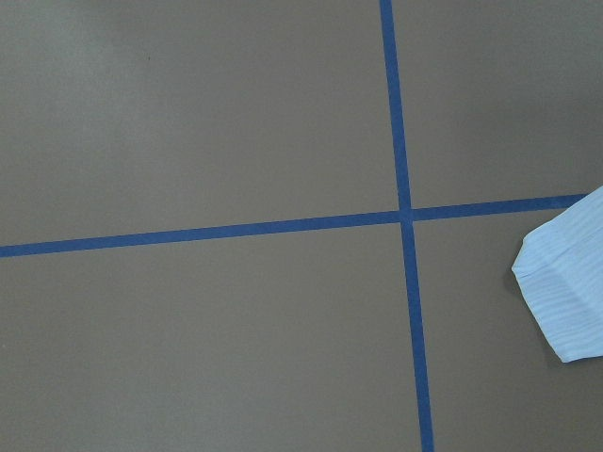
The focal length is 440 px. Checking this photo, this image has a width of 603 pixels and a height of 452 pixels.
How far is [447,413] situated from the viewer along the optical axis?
1.152 feet

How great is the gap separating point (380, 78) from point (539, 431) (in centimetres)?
31.2

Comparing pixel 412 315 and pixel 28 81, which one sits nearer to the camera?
pixel 412 315

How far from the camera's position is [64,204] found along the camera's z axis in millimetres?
389

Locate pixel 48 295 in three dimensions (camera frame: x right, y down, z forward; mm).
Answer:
(-224, 59, 387)

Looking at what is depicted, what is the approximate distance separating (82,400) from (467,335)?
1.089 feet

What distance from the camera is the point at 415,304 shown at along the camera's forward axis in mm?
357

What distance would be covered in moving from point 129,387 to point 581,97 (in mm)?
446

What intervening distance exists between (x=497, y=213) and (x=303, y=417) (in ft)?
0.753

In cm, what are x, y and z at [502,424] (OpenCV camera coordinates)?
(15.9, 15.5, 34.7)

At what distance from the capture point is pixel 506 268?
351 millimetres

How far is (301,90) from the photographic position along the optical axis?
372mm

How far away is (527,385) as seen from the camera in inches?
13.63

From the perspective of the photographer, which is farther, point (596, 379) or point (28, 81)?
point (28, 81)

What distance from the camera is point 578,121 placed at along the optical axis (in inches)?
13.75

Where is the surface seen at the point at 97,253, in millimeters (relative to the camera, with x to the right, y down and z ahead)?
(-179, 22, 385)

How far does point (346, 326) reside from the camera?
1.187ft

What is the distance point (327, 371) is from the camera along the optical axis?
1.187ft

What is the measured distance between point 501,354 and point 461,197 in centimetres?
13.0

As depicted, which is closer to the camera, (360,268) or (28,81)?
(360,268)

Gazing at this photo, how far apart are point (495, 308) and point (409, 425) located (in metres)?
0.117
